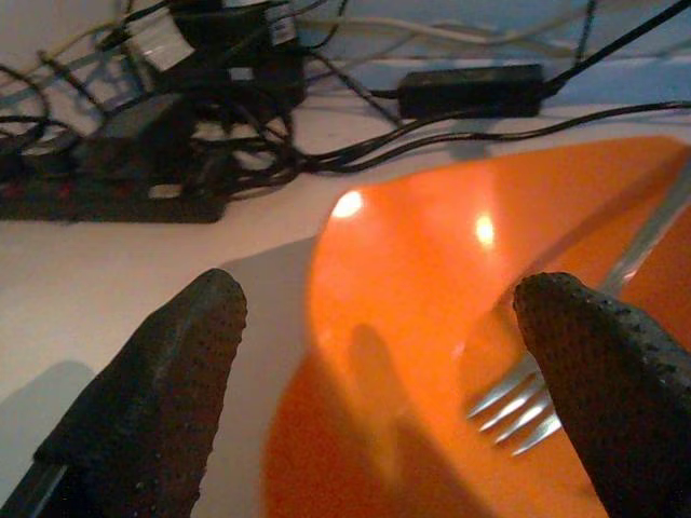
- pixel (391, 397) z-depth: 15 centimeters
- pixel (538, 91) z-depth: 39 centimeters
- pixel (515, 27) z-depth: 40 centimeters
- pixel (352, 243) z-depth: 19 centimeters
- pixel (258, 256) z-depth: 29 centimeters
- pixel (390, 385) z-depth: 15 centimeters
